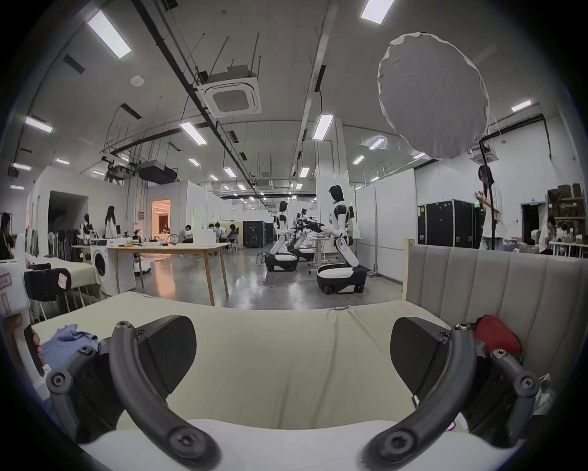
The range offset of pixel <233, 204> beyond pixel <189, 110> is 4.05 m.
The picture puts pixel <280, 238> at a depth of 3.77 m.
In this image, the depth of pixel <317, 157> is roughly 5.83 m.
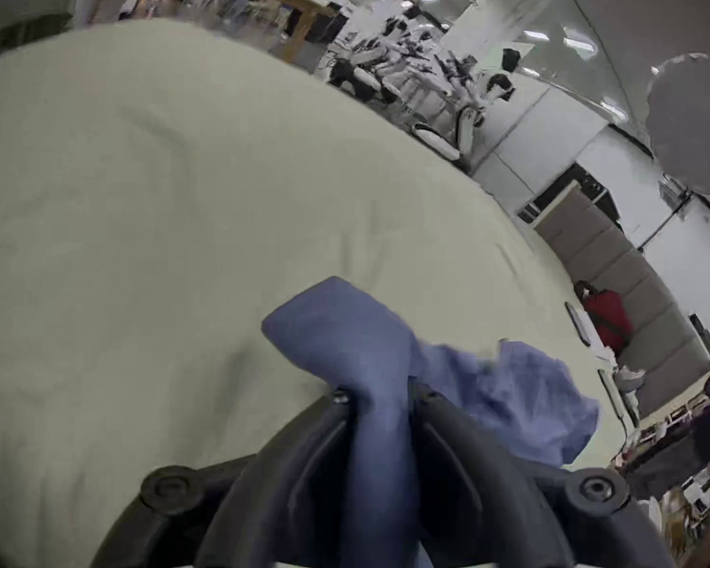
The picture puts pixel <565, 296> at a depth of 0.77 m.
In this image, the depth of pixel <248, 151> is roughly 0.29 m.
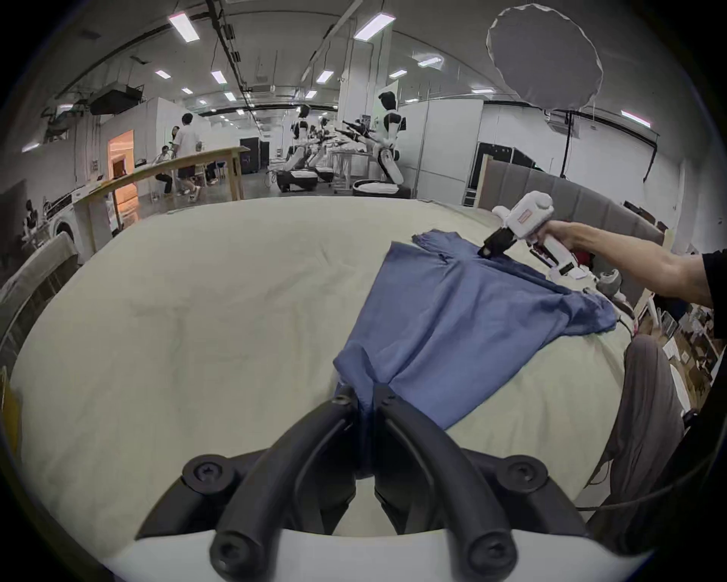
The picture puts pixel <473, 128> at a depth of 2.01 m.
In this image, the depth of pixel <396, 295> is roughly 0.30 m.
